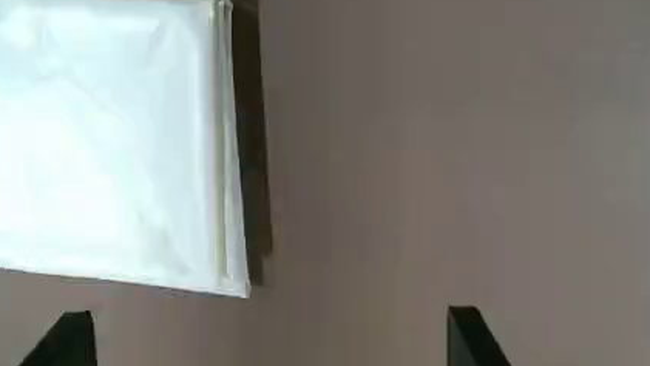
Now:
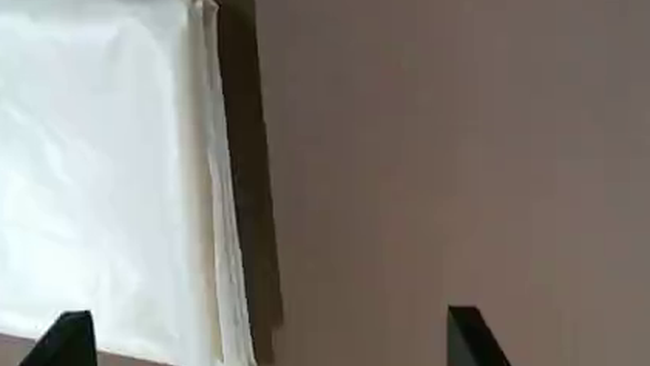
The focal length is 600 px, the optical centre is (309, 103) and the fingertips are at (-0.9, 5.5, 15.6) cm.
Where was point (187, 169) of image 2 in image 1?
[207, 129]
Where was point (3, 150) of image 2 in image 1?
[55, 117]
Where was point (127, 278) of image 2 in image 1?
[153, 220]
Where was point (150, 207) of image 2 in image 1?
[175, 161]
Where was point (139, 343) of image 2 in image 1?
[159, 271]
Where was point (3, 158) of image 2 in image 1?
[55, 124]
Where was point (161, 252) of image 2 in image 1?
[182, 197]
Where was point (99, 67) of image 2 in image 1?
[142, 52]
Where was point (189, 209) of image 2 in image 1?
[206, 162]
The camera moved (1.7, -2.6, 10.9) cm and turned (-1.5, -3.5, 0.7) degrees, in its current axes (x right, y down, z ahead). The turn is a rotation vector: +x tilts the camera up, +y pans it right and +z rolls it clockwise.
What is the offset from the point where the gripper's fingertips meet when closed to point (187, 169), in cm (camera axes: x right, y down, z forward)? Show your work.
Same point in image 1: (207, 129)
Lens distortion: small
Without the rotation = (207, 129) rotated by (1.5, 3.5, -0.7) degrees = (245, 114)
Shift in x = 245 - 187 = 58 px
Pixels from centre = 245 - 309 = -64 px
Depth = (focal length * move right - pixels from centre * move ahead) / shift = (600 * 1.7 - (-64) * 10.9) / 58 = (1020 - (-697.6)) / 58 = 1717.6 / 58 = 29.6 cm
Right of the camera = (x - centre x) * depth / focal length = (187 - 309) * 29.6 / 600 = -6.0 cm
Down from the camera = (y - centre y) * depth / focal length = (169 - 103) * 29.6 / 600 = 3.3 cm
Offset = (right, down, depth) - fingertips = (-6.0, 3.3, 29.6) - (-0.9, 5.5, 15.6) = (-5.1, -2.2, 14.0) cm
If I closed now, would that point be between the fingertips? no
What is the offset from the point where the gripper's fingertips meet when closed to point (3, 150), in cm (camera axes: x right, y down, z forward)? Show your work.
Same point in image 1: (55, 117)
Lens distortion: small
Without the rotation = (55, 117) rotated by (1.5, 3.5, -0.7) degrees = (97, 104)
Shift in x = 97 - 3 = 94 px
Pixels from centre = 97 - 309 = -212 px
Depth = (focal length * move right - pixels from centre * move ahead) / shift = (600 * 1.7 - (-212) * 10.9) / 94 = (1020 - (-2310.8)) / 94 = 3330.8 / 94 = 35.4 cm
Right of the camera = (x - centre x) * depth / focal length = (3 - 309) * 35.4 / 600 = -18.1 cm
Down from the camera = (y - centre y) * depth / focal length = (150 - 103) * 35.4 / 600 = 2.8 cm
Offset = (right, down, depth) - fingertips = (-18.1, 2.8, 35.4) - (-0.9, 5.5, 15.6) = (-17.2, -2.7, 19.8) cm
If I closed now, would that point be between the fingertips? no
